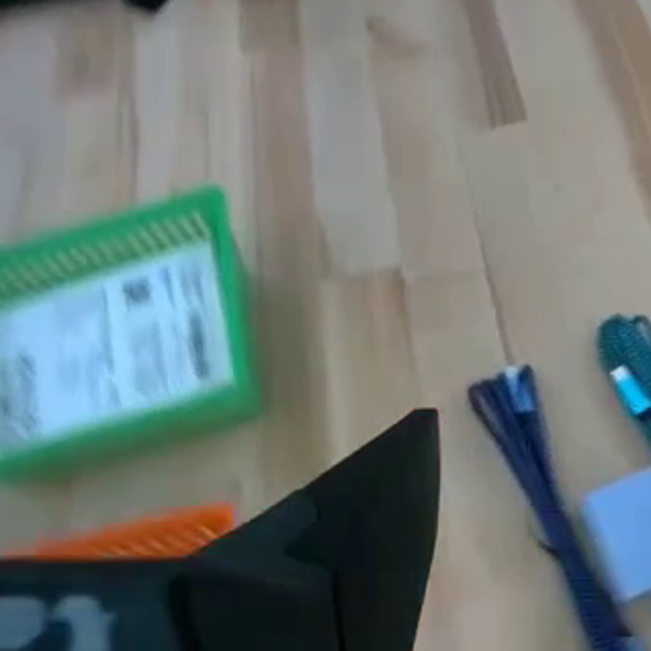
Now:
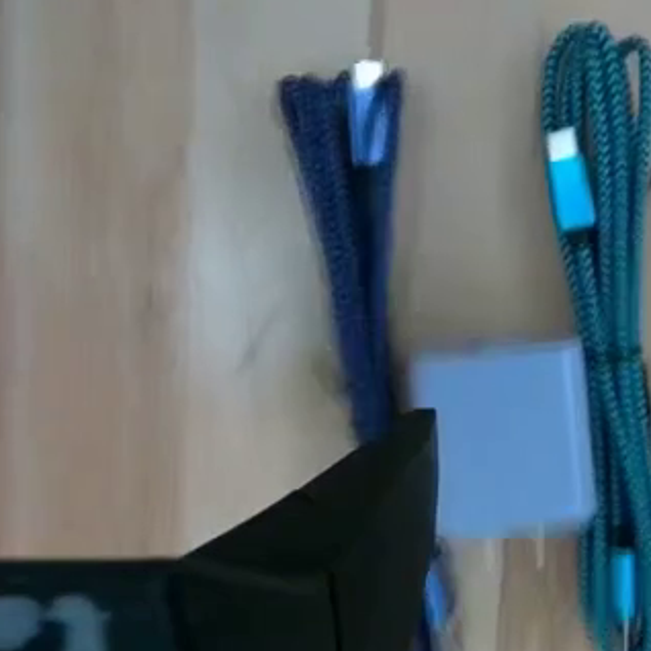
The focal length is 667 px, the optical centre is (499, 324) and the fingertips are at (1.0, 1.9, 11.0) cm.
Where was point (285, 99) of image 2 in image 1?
[472, 397]
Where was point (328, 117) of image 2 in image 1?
[500, 394]
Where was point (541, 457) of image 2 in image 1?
out of view
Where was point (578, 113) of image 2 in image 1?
[622, 357]
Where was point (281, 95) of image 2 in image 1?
[470, 395]
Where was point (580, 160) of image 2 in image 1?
[632, 378]
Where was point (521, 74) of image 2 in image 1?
[588, 351]
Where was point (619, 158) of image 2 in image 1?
out of view
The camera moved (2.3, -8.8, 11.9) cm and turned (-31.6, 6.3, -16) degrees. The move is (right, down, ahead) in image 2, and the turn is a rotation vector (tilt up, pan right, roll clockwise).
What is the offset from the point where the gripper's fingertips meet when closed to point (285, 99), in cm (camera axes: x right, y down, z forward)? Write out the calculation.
In image 1: (472, 397)
Lens distortion: small
Without the rotation = (472, 397) rotated by (31.6, -6.3, 16) degrees = (425, -12)
Parallax in x = 425 − 285 = 140 px
Pixels from centre = 425 − 499 = -74 px
Depth = (focal length × move right − pixels from centre × move ahead) ÷ parallax = (667 × 2.3 − (-74) × 11.9) ÷ 140 = (1534.1 − (-880.6)) ÷ 140 = 2414.7 ÷ 140 = 17.2 cm
Right of the camera = (x − centre x) × depth ÷ focal length = (285 − 499) × 17.2 ÷ 667 = -5.5 cm
Down from the camera = (y − centre y) × depth ÷ focal length = (99 − 324) × 17.2 ÷ 667 = -5.8 cm
Offset = (right, down, depth) − fingertips = (-5.5, -5.8, 17.2) − (1.0, 1.9, 11.0) = (-6.5, -7.7, 6.2) cm
Would the fingertips close on that exact spot? no
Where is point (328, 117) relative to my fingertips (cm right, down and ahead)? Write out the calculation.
In image 1: (500, 394)
Lens distortion: small
Without the rotation = (500, 394) rotated by (31.6, -6.3, 16) degrees = (456, -6)
Parallax in x = 456 − 328 = 128 px
Pixels from centre = 456 − 499 = -43 px
Depth = (focal length × move right − pixels from centre × move ahead) ÷ parallax = (667 × 2.3 − (-43) × 11.9) ÷ 128 = (1534.1 − (-511.7)) ÷ 128 = 2045.8 ÷ 128 = 16.0 cm
Right of the camera = (x − centre x) × depth ÷ focal length = (328 − 499) × 16.0 ÷ 667 = -4.1 cm
Down from the camera = (y − centre y) × depth ÷ focal length = (117 − 324) × 16.0 ÷ 667 = -5.0 cm
Offset = (right, down, depth) − fingertips = (-4.1, -5.0, 16.0) − (1.0, 1.9, 11.0) = (-5.1, -6.9, 5.0) cm
Would the fingertips close on that exact spot? no
